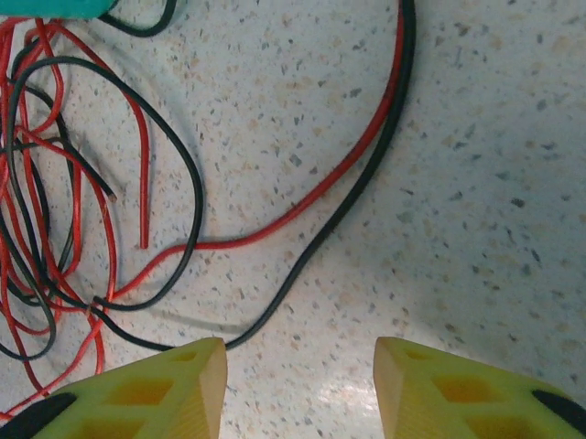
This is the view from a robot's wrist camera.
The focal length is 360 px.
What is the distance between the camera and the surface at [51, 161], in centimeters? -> 20.8 cm.
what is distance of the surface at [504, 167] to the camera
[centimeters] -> 8.7 cm.
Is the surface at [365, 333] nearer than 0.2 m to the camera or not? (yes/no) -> Yes.
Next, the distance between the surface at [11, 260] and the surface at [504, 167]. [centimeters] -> 29.8 cm.
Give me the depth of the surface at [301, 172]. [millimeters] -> 118 mm.
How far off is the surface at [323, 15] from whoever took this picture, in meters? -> 0.107 m.
